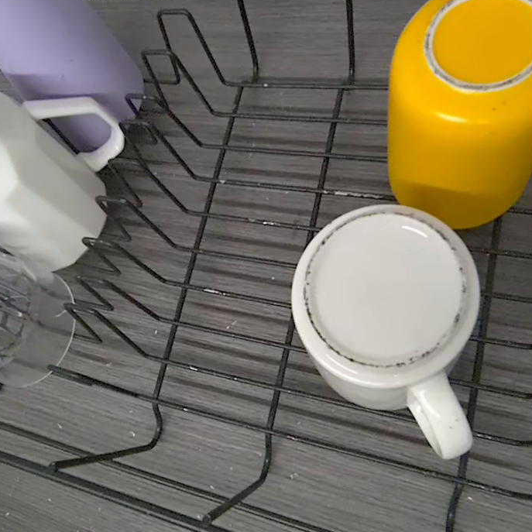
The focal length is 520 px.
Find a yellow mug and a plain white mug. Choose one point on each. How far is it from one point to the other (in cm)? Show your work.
Yellow mug: pixel (485, 60), depth ≈ 22.8 cm
Plain white mug: pixel (388, 272), depth ≈ 23.4 cm
Offset in the image plane ≈ 9.6 cm
Depth offset = 23.4 - 22.8 = 0.6 cm
Straight-line distance = √(offset in the image plane² + depth offset²) = √(9.6² + 0.6²) = 9.6 cm
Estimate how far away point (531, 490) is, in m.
0.29
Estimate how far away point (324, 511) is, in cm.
31.7
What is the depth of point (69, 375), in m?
0.37
